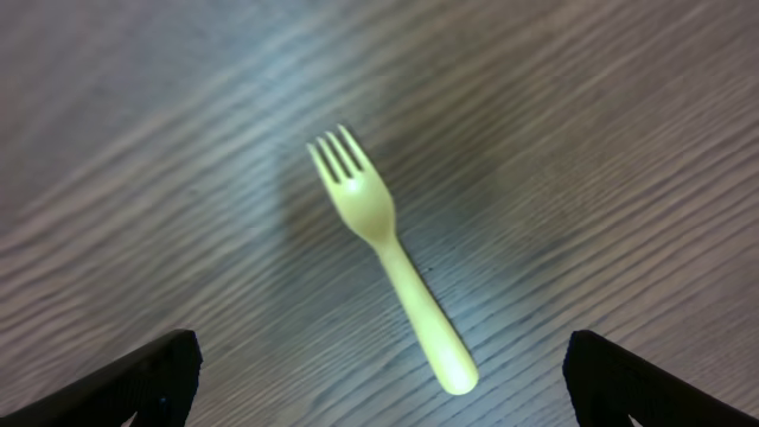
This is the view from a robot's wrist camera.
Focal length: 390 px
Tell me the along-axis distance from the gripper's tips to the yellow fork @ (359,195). Looks like 97 millimeters.
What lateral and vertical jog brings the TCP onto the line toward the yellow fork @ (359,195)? Approximately 8 millimeters left and 3 millimeters up.
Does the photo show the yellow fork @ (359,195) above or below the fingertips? The yellow fork @ (359,195) appears above the fingertips in the photo.
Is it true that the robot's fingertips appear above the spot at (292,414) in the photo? Yes.
